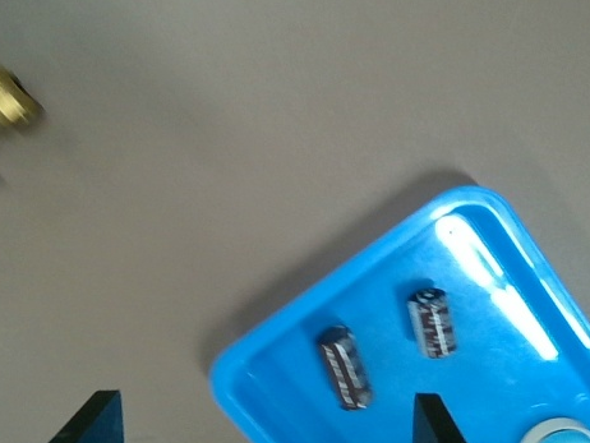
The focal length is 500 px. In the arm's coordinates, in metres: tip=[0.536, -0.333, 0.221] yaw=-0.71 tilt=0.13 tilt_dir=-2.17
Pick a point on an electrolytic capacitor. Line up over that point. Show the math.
Electrolytic capacitor: pixel (429, 315)
Where the gripper would land: (281, 250)
Offset right in the picture ≈ 0.109 m
Offset up in the picture ≈ -0.044 m
Picture right, in the arm's axes = (cos(yaw), sin(yaw)) = (cos(-0.71), sin(-0.71)) = (0.758, -0.652)
Picture up, in the arm's axes = (-sin(yaw), cos(yaw)) = (0.652, 0.758)
Move = offset right · picture right + offset up · picture up = 0.109 · (0.758, -0.652) + (-0.044) · (0.652, 0.758) = (0.054, -0.104) m
Target = tip + move = (0.536, -0.333) + (0.054, -0.104) = (0.590, -0.437) m
Length of the move = √(0.054² + (-0.104)²) = 0.117 m
Lined up before moving (within 0.02 m)? 0.117 ≥ 0.02, so no
